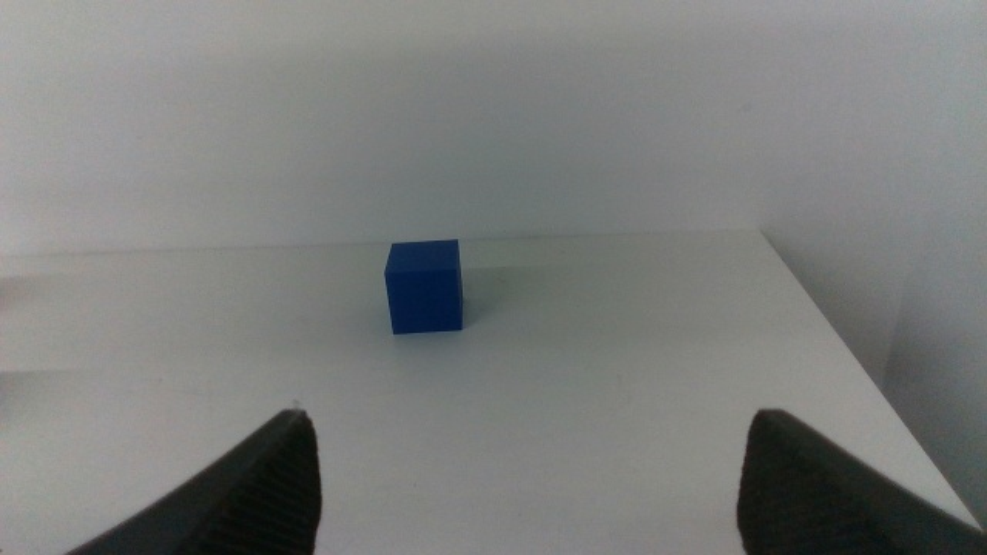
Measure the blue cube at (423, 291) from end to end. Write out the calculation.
True span ≈ 6.6 cm
Endpoints: (421, 243), (426, 332)
Span in the image = √((426 − 421)² + (332 − 243)²) = 89 px
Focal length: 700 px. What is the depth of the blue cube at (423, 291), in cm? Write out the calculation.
Distance = focal length × true span ÷ span in the image = 700 × 6.6 ÷ 89 = 51.9 cm
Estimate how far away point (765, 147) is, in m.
0.62
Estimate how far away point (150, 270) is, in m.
0.62
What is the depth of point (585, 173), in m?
0.64
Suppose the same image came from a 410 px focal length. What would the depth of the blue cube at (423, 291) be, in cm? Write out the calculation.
Distance = focal length × true span ÷ span in the image = 410 × 6.6 ÷ 89 = 30.4 cm
